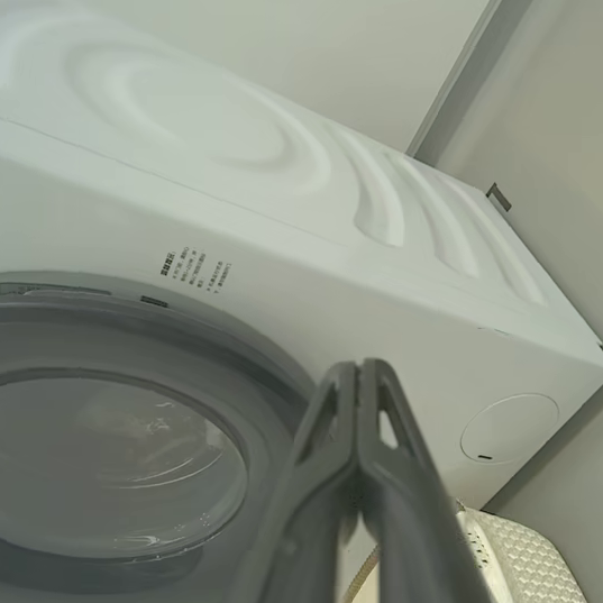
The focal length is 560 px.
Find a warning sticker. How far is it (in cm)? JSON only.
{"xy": [189, 266], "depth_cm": 39.6}
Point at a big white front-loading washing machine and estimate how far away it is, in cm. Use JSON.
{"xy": [29, 253], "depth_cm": 37.2}
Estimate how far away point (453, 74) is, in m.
0.98
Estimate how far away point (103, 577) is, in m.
0.61
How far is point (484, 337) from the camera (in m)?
0.48
